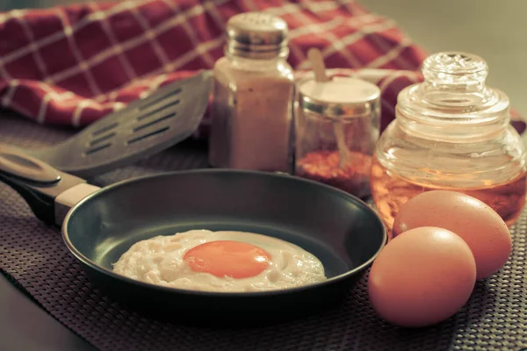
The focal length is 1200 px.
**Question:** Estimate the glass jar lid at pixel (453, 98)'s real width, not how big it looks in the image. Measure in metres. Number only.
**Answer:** 0.06

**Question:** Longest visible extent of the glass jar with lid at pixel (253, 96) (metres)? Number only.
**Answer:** 0.09

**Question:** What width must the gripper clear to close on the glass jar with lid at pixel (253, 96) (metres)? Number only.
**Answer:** 0.05

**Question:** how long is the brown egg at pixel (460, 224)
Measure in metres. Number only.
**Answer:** 0.06

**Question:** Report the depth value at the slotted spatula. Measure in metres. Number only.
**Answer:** 0.72

